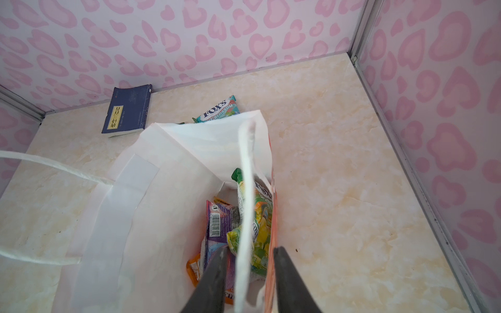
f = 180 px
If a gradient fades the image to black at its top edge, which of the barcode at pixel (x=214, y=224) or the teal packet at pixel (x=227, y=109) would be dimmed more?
the teal packet
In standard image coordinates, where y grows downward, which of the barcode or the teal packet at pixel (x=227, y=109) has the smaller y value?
the teal packet
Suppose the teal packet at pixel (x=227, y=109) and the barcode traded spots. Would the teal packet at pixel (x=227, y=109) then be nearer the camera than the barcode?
yes
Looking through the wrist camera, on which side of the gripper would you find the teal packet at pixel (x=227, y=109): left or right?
left
